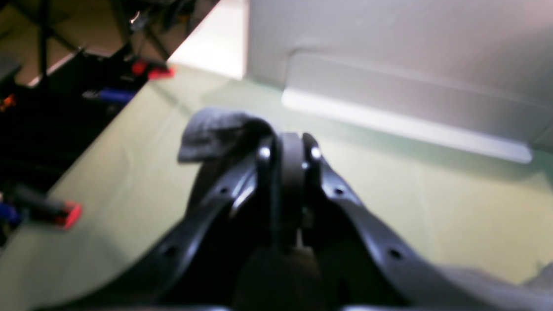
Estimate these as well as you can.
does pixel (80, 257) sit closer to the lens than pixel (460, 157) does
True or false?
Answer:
True
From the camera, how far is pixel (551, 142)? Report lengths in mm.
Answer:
548
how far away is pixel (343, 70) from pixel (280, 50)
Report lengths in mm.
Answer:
143
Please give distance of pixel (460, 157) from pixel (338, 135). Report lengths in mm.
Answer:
244
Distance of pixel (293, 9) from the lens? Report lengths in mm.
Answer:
527
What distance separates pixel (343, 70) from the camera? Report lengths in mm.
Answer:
574
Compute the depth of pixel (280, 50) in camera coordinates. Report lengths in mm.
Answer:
589
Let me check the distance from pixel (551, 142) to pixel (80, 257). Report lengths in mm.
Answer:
869
